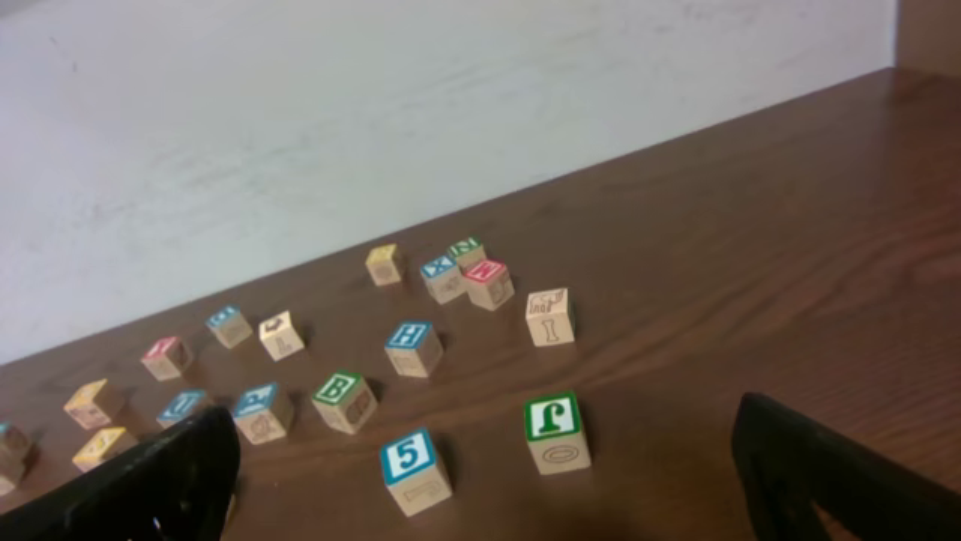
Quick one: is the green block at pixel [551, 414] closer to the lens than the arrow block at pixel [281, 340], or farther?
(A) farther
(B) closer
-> (B)
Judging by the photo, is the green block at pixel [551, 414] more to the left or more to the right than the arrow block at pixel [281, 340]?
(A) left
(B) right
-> (B)
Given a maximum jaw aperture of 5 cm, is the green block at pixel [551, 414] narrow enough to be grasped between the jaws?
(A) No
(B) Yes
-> (B)
